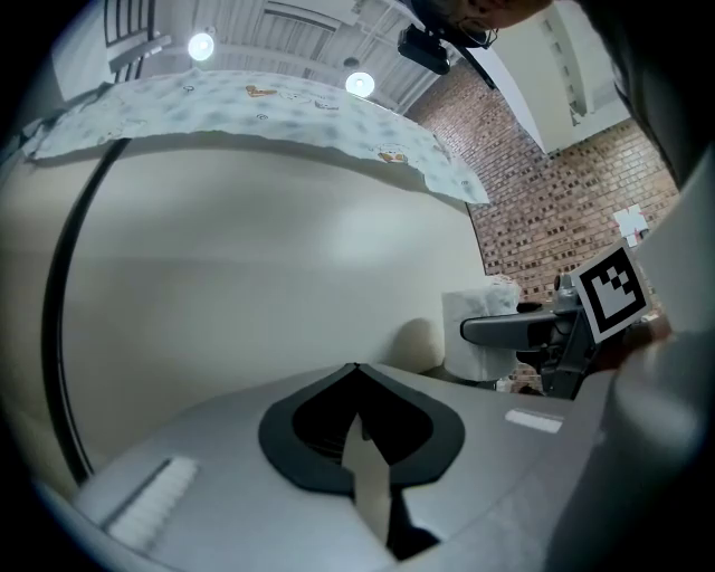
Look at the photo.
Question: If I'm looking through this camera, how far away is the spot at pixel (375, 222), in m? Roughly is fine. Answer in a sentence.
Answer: The range from the camera to the spot at pixel (375, 222) is 0.27 m.

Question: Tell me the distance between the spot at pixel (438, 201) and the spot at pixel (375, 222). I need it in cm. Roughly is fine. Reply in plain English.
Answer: Straight-line distance, the spot at pixel (438, 201) to the spot at pixel (375, 222): 23 cm.

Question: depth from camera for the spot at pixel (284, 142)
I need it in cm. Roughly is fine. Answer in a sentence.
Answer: Looking through the camera, the spot at pixel (284, 142) is about 23 cm away.

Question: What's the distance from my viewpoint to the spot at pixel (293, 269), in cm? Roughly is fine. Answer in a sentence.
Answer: The distance from the camera to the spot at pixel (293, 269) is 20 cm.

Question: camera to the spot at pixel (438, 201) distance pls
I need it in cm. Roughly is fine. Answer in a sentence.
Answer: Seen from the camera, the spot at pixel (438, 201) lies at a depth of 38 cm.

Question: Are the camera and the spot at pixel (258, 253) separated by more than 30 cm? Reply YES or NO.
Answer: NO

